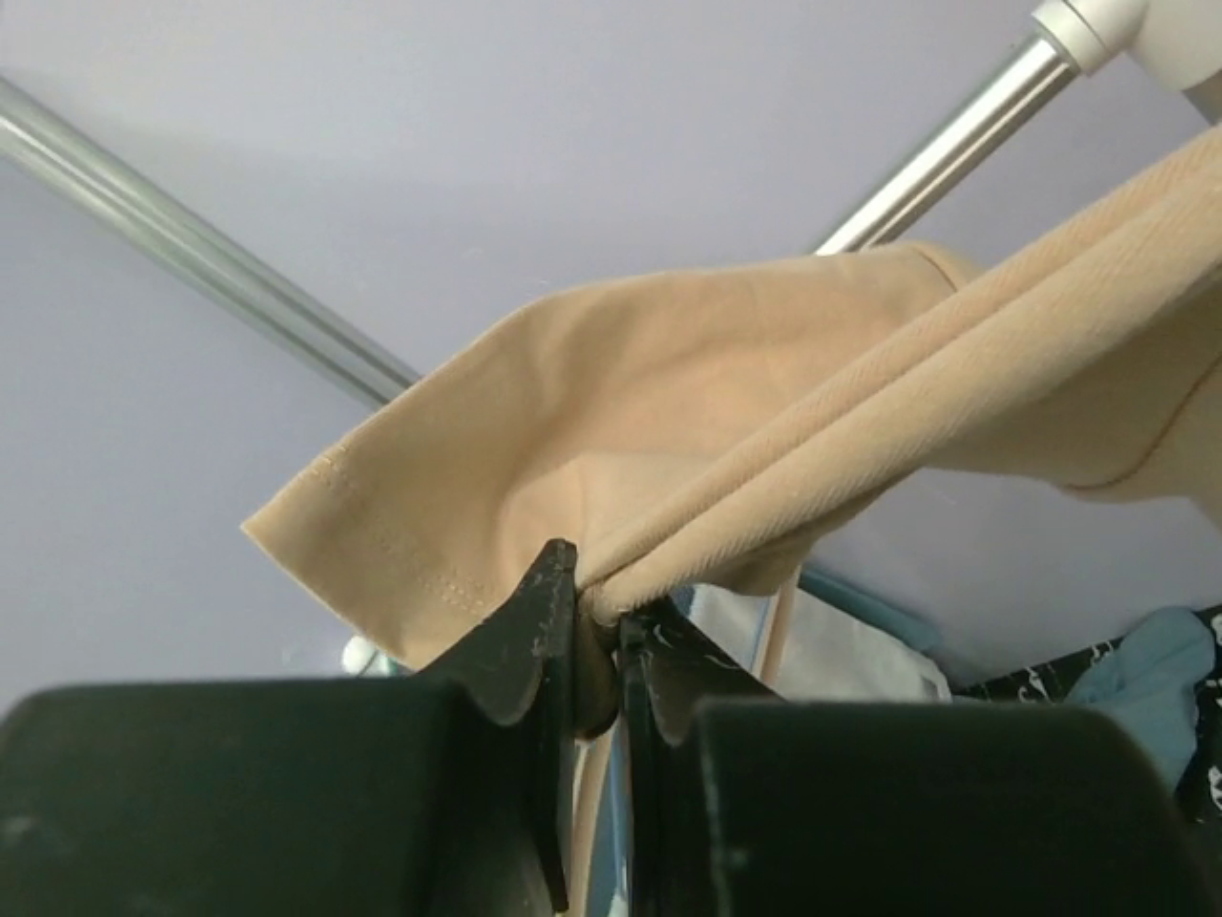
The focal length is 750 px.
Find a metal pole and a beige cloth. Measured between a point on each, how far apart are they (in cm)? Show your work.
Metal pole: at (41, 142), depth ≈ 47.8 cm
Beige cloth: at (541, 447), depth ≈ 16.9 cm
Offset in the image plane ≈ 41.0 cm
Depth offset = 47.8 - 16.9 = 30.9 cm
Distance = √(offset in the image plane² + depth offset²) = √(41.0² + 30.9²) = 51.3 cm
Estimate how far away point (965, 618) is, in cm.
66.7
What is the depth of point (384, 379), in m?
0.563
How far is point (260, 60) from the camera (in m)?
0.432
